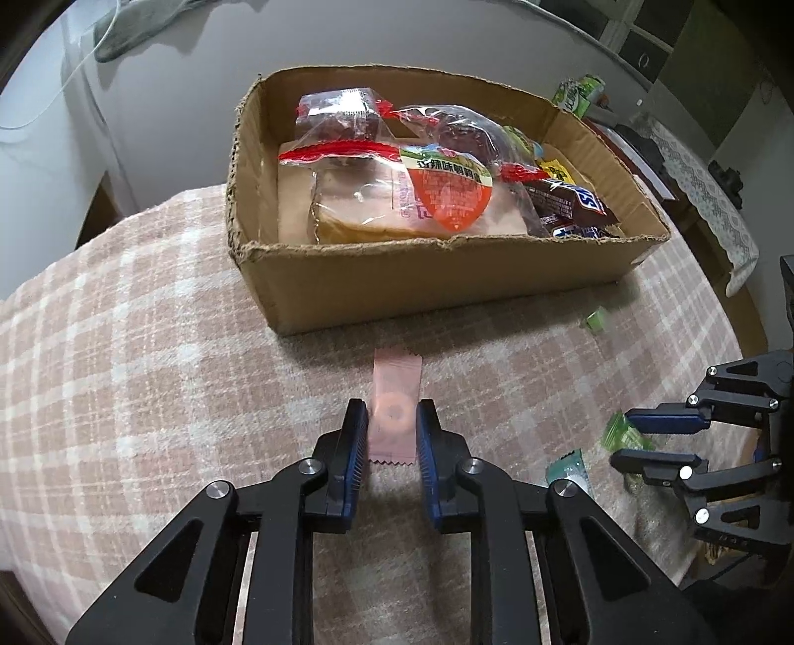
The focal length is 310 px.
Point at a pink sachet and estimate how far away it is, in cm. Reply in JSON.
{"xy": [395, 413], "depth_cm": 12.7}
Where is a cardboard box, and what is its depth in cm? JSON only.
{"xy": [428, 284], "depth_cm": 11.4}
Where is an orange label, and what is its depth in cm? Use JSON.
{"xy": [448, 191], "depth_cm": 10.4}
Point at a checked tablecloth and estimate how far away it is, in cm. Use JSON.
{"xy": [149, 357], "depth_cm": 11.6}
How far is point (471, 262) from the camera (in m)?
0.104
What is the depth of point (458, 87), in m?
0.177
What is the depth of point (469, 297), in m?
0.141
